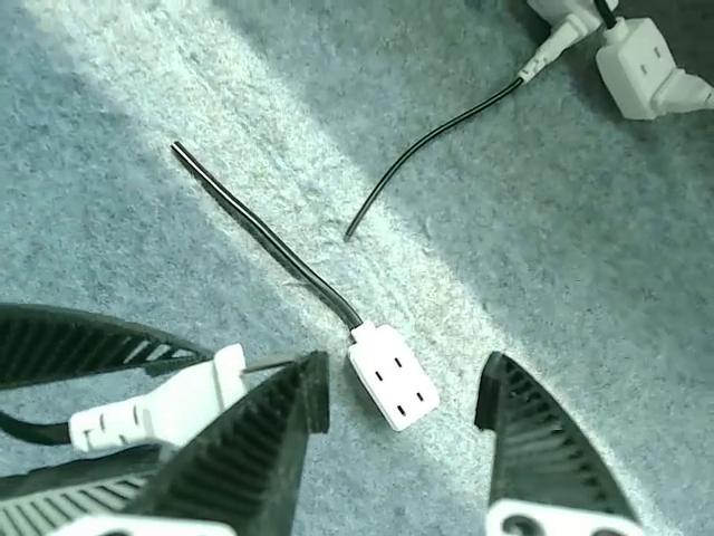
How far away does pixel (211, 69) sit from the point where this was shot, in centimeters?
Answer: 24.5 centimeters
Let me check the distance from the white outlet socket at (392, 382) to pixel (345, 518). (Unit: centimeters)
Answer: 8.7 centimeters
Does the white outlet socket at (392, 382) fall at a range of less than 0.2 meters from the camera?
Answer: nope
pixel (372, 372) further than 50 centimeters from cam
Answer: nope
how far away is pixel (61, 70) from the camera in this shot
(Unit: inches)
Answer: 9.2 inches
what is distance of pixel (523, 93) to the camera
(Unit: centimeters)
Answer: 27.2 centimeters
